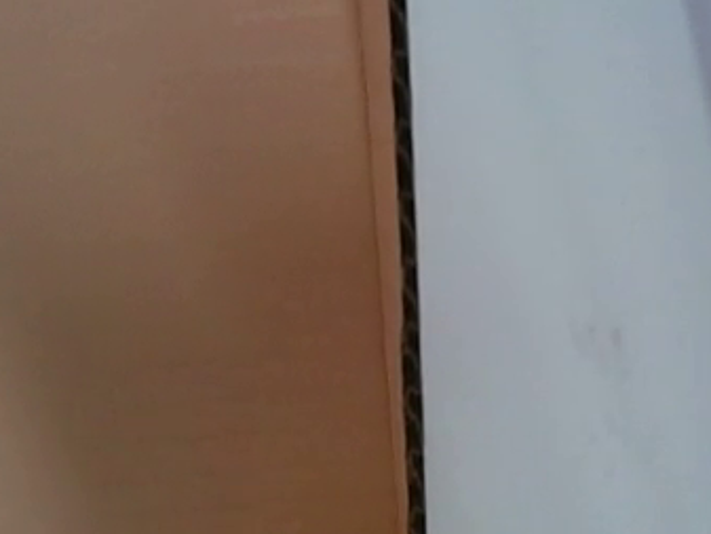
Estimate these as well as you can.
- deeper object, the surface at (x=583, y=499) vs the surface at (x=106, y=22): the surface at (x=583, y=499)
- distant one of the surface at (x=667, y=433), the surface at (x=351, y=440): the surface at (x=667, y=433)
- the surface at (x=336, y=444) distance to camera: 0.177 meters
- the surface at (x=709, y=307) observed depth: 0.380 meters
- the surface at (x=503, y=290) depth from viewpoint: 0.262 meters
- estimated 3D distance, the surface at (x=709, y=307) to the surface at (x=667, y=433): 0.073 meters
